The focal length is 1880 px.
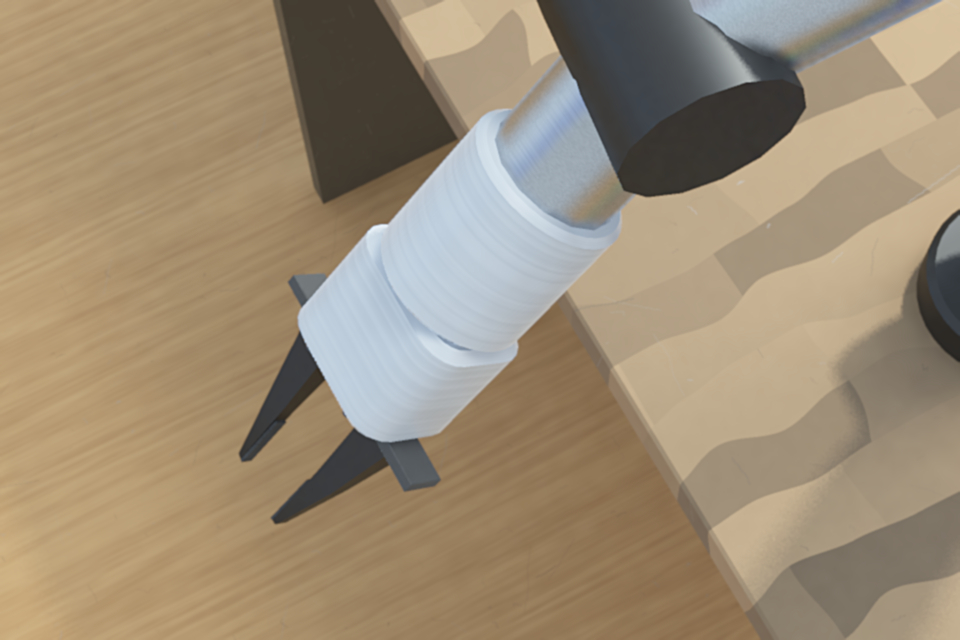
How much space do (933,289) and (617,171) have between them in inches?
14.83

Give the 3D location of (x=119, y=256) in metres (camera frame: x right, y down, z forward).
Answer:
(-0.329, -0.058, 1.712)

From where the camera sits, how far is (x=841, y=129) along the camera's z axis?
106.6 cm

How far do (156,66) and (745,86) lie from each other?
1.222 m

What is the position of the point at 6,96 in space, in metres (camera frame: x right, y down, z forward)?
(-0.449, -0.212, 1.779)

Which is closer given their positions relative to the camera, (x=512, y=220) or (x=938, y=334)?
(x=512, y=220)

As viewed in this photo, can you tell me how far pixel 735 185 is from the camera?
105.3 centimetres

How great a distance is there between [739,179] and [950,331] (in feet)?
0.487

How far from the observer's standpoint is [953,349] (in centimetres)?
99.9

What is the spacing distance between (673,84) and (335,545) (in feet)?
3.328

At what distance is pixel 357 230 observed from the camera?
67.64 inches

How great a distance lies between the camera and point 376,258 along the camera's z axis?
757 mm

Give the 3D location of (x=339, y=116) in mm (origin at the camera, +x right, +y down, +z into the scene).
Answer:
(-120, -174, 1604)

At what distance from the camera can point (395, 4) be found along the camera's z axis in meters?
1.103

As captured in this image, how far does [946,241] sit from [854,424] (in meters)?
0.109

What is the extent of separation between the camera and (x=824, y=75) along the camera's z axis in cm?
108.0

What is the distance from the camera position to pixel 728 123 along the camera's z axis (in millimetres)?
666

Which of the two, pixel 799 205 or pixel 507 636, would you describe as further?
pixel 507 636

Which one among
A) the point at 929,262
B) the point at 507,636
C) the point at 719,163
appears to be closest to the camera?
the point at 719,163

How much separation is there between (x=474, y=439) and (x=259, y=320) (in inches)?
8.83

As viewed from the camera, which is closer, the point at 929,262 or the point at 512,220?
the point at 512,220

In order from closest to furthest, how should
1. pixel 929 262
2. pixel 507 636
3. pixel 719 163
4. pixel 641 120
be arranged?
pixel 641 120, pixel 719 163, pixel 929 262, pixel 507 636

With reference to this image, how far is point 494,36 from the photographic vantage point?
1.094 m
